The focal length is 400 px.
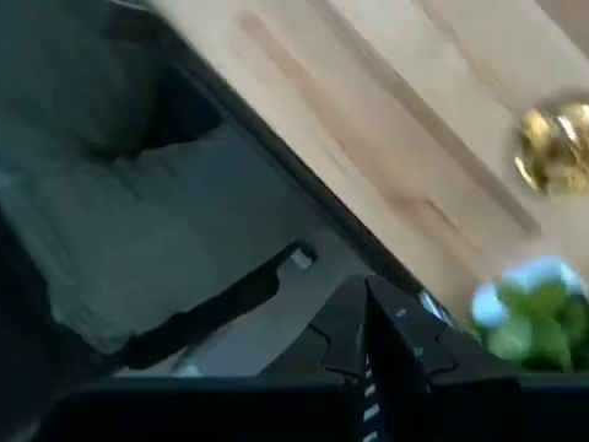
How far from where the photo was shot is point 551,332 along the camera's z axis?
182mm

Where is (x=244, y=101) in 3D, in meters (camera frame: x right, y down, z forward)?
(-0.037, -0.092, 0.309)

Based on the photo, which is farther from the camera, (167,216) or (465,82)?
(167,216)

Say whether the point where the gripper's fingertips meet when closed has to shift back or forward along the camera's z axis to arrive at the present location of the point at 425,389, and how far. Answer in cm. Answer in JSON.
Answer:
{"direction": "back", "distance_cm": 5.0}

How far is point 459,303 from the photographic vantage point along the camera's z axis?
0.974 ft

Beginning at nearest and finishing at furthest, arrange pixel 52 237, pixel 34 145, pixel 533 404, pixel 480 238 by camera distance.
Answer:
pixel 533 404 → pixel 480 238 → pixel 52 237 → pixel 34 145

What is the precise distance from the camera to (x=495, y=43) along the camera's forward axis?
0.800ft

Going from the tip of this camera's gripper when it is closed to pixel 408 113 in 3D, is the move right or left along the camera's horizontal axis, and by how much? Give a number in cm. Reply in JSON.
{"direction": "right", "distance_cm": 5.9}

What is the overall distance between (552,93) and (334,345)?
258mm

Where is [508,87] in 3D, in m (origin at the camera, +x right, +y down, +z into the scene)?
(0.141, -0.088, 0.248)

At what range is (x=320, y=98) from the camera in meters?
0.290

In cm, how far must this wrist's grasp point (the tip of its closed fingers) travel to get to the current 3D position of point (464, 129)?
20.0

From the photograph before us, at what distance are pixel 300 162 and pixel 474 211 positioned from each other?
134mm

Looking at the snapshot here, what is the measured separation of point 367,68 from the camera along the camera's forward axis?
10.78 inches

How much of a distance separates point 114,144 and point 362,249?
16.07 inches

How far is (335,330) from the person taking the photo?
71 mm

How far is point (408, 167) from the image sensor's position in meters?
0.283

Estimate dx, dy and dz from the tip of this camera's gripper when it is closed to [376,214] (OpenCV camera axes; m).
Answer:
(0.041, -0.024, 0.192)

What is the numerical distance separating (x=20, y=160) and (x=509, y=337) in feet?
1.915

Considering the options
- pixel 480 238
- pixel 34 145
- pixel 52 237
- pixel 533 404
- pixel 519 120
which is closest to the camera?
pixel 533 404

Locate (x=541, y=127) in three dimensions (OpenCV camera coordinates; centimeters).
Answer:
(16.3, -6.2, 24.7)

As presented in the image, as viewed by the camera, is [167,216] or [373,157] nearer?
[373,157]

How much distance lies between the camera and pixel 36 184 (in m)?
0.519

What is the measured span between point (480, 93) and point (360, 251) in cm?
14.1

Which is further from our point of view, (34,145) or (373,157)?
(34,145)

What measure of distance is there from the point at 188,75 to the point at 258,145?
7.6 centimetres

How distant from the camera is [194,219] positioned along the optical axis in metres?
0.511
